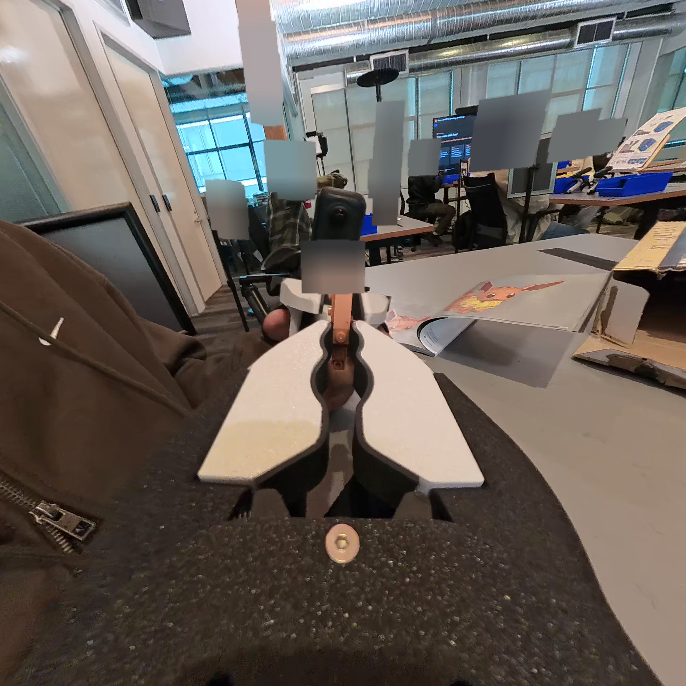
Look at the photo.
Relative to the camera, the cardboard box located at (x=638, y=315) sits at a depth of 28.7 cm.
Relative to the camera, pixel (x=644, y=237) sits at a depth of 39.3 cm.
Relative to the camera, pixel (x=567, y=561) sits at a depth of 5.2 cm.
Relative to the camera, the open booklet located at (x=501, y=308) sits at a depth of 28.8 cm.
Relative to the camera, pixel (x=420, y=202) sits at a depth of 375.0 cm.
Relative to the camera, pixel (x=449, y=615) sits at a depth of 4.2 cm.
